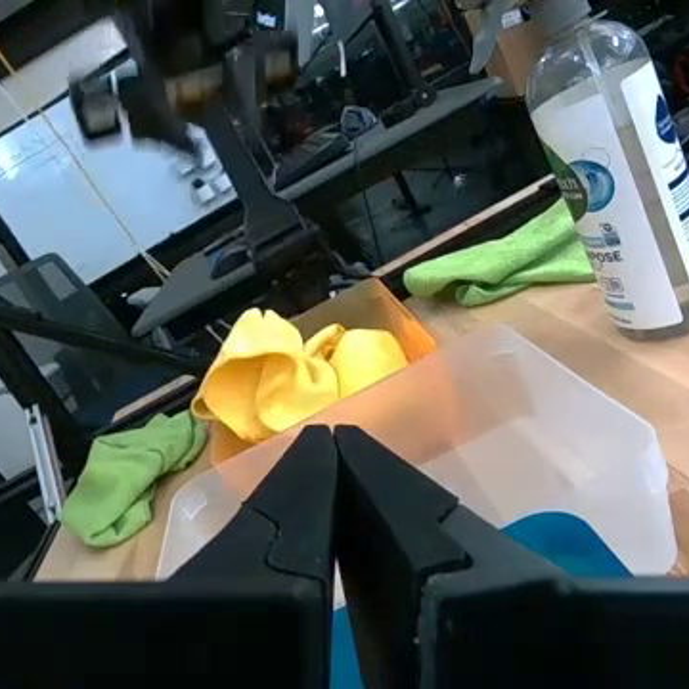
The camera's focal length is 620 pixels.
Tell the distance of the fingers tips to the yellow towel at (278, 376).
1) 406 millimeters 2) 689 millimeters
1
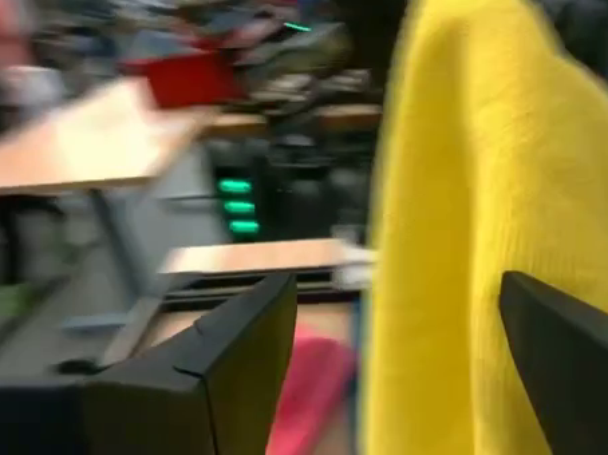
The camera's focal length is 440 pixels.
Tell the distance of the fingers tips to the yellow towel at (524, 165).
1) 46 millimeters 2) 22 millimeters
1
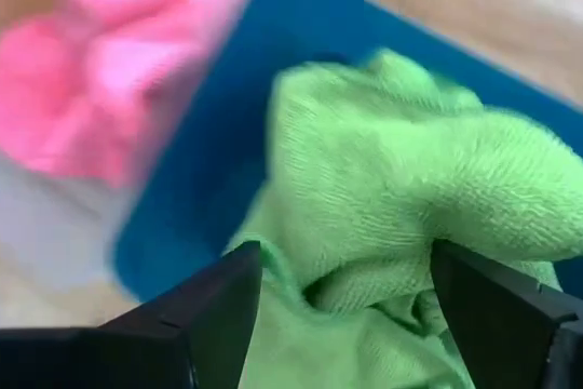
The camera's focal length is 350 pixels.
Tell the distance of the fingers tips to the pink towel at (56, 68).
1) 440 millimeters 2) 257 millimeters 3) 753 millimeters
2
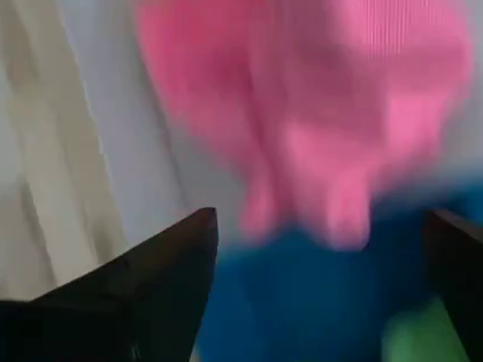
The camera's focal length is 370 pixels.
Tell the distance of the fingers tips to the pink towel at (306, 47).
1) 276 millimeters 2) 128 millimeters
2
